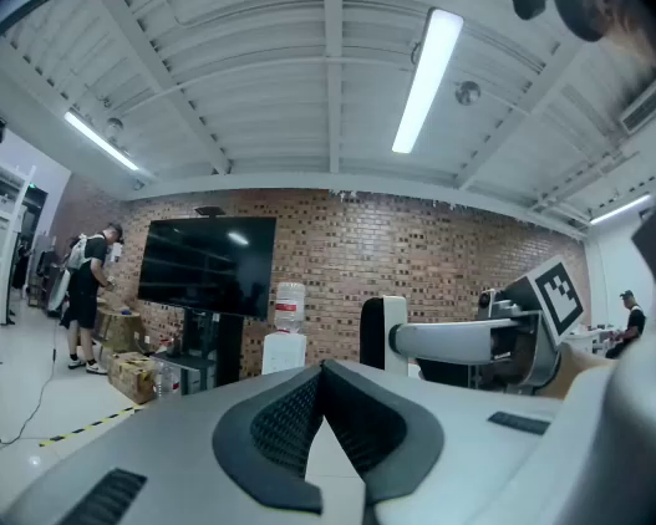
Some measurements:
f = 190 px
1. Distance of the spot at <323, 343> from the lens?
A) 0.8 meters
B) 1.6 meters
B)
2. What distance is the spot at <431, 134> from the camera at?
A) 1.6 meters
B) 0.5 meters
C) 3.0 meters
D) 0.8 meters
A)
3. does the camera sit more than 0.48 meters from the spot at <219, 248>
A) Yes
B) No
A)
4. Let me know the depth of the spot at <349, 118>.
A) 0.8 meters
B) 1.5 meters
B)
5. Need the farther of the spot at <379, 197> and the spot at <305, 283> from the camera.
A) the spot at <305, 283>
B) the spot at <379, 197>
B)
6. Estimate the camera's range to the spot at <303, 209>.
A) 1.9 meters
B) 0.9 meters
A)
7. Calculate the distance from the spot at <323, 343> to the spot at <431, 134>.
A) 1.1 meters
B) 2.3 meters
B)
